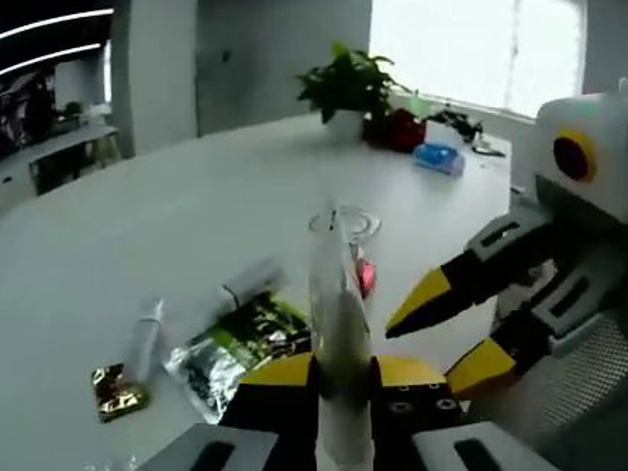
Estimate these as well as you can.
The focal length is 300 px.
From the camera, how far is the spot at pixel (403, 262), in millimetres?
~416 millimetres
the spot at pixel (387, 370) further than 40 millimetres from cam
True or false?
true
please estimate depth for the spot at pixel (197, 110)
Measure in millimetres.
~3233 millimetres
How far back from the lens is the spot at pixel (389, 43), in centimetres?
~197.9 centimetres
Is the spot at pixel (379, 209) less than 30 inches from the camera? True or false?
true
